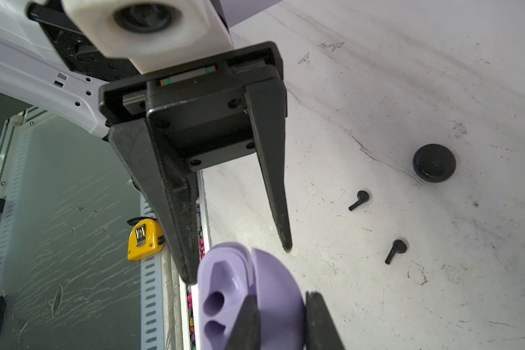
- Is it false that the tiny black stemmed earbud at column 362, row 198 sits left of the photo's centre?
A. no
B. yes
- B. yes
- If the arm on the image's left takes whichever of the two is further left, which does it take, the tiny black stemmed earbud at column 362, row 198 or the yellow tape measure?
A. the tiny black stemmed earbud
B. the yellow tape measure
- B. the yellow tape measure
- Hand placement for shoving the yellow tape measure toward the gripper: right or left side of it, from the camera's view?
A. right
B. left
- B. left
